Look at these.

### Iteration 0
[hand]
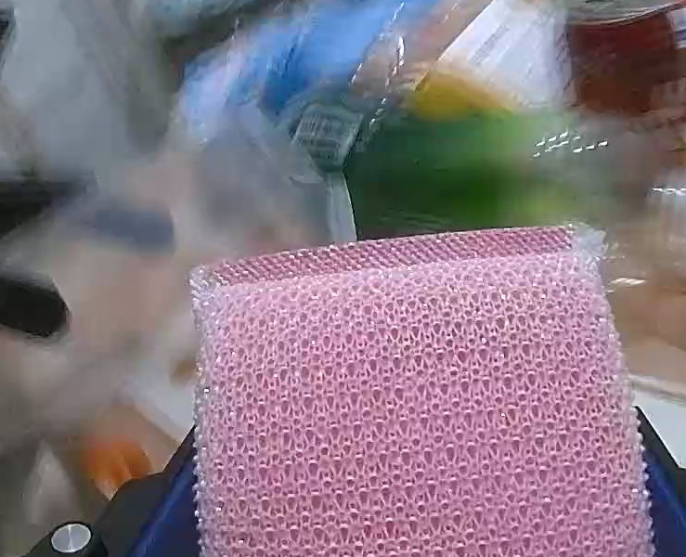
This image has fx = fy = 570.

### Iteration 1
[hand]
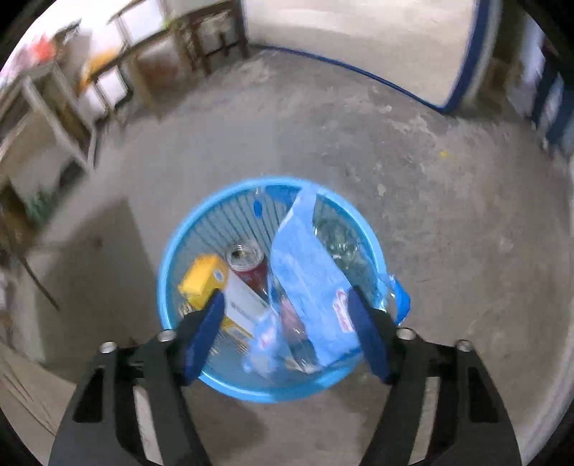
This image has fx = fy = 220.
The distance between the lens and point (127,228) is 555 millimeters.
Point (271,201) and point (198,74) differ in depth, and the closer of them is point (271,201).
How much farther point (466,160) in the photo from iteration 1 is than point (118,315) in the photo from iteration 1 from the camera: 83 millimeters.
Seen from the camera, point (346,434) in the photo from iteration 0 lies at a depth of 78 millimeters.
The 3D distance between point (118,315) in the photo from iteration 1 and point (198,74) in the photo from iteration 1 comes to 1292 millimeters.
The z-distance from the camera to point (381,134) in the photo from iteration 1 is 588 millimeters.
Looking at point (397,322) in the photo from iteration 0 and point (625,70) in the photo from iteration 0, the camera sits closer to point (397,322) in the photo from iteration 0.
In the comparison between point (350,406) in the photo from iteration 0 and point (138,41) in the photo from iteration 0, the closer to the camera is point (350,406) in the photo from iteration 0.
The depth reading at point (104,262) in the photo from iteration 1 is 515 millimeters.
